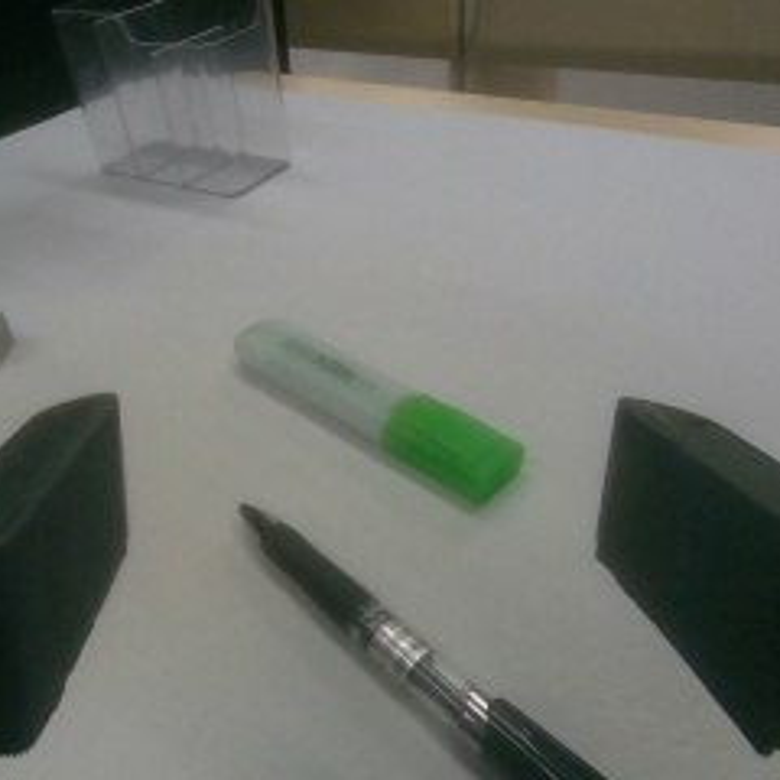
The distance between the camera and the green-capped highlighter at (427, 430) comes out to 8.9 inches.
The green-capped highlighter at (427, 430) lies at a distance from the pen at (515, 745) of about 3.9 inches.
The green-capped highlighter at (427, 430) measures 0.8 inches across.
